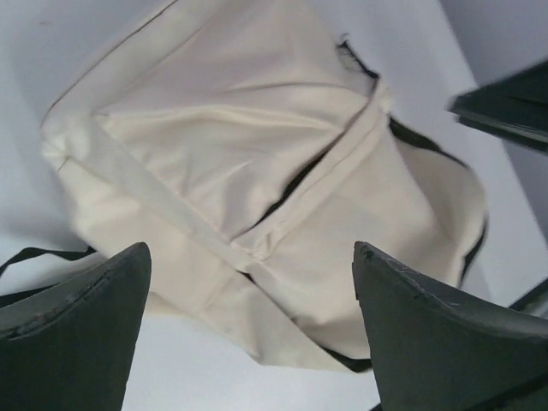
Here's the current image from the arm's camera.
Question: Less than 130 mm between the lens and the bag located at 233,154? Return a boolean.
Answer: false

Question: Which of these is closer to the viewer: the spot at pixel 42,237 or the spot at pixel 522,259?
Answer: the spot at pixel 42,237

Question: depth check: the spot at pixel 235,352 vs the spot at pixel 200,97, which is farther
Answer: the spot at pixel 235,352

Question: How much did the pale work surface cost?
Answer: I can't tell what the surface cost from a photo.

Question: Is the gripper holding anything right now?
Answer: No, its jaws look open with nothing gripped between them.

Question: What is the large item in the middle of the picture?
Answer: A beige fabric item with black straps or edging

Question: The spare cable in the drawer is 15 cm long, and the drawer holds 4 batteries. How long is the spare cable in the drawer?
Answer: The spare cable is 15 cm long.

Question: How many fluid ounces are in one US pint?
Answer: There are 16 US fluid ounces in one US pint.

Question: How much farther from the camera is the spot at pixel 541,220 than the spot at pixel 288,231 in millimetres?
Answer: 423 mm

